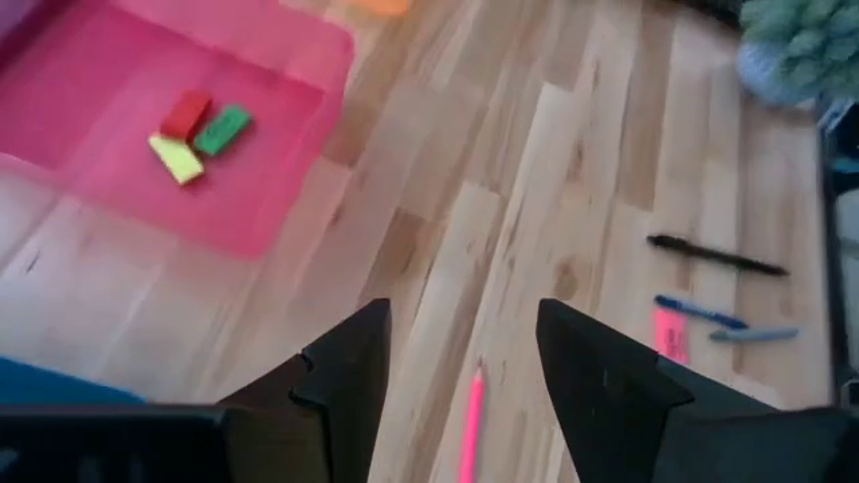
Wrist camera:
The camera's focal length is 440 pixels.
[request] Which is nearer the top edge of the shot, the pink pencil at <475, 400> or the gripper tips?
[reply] The gripper tips are nearer the top of the shot than the pink pencil at <475, 400>.
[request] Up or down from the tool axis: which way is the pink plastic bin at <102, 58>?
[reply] In the gripper's own frame, the vertical direction toward the pink plastic bin at <102, 58> is up.
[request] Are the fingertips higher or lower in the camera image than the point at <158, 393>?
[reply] In the camera image, the fingertips appear higher than the point at <158, 393>.
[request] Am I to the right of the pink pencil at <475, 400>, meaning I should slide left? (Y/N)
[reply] N
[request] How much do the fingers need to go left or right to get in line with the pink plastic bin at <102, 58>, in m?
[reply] 0.281 metres left, more or less.
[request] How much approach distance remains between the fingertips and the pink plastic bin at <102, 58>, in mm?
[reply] The pink plastic bin at <102, 58> is 285 millimetres ahead.
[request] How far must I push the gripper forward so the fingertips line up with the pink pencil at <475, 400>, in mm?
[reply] Estimated 160 millimetres.
